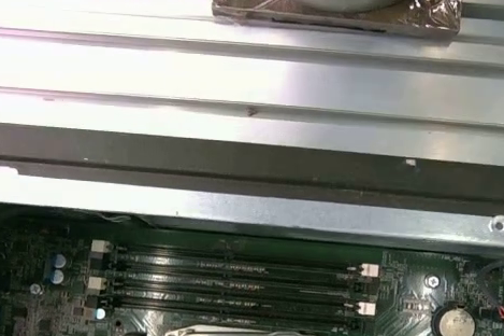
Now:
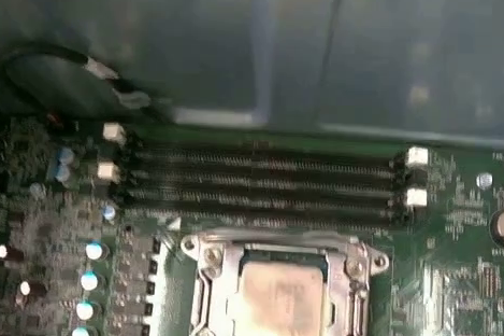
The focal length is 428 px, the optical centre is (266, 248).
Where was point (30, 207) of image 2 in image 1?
[31, 303]
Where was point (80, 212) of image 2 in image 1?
[75, 309]
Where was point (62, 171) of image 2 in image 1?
[57, 276]
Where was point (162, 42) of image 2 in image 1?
hidden
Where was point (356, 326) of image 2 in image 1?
out of view
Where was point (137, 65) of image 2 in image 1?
hidden
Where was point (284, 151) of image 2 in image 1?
[253, 254]
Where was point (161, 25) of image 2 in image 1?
hidden
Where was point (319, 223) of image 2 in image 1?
[284, 321]
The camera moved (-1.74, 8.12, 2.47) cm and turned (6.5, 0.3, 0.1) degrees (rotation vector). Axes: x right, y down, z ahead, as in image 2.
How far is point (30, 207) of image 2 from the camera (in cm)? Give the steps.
In image 1: (31, 303)
Lens distortion: small
With the camera's turn undone = (31, 303) rotated by (-6.5, -0.3, -0.1) degrees = (23, 354)
Parallax in y = 354 − 207 = 147 px
Pixels from centre = 354 − 248 = 106 px
Depth = (focal length × move down − pixels from centre × move ahead) ÷ parallax = (428 × 8.12 − 106 × 2.47) ÷ 147 = (3475.36 − 261.82) ÷ 147 = 3213.54 ÷ 147 = 21.9 cm
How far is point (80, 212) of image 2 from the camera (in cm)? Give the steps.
In image 1: (75, 309)
Lens distortion: small
With the camera's turn undone = (75, 309) rotated by (-6.5, -0.3, -0.1) degrees = (68, 360)
Parallax in y = 360 − 212 = 148 px
Pixels from centre = 360 − 248 = 112 px
Depth = (focal length × move down − pixels from centre × move ahead) ÷ parallax = (428 × 8.12 − 112 × 2.47) ÷ 148 = (3475.36 − 276.64) ÷ 148 = 3198.72 ÷ 148 = 21.6 cm
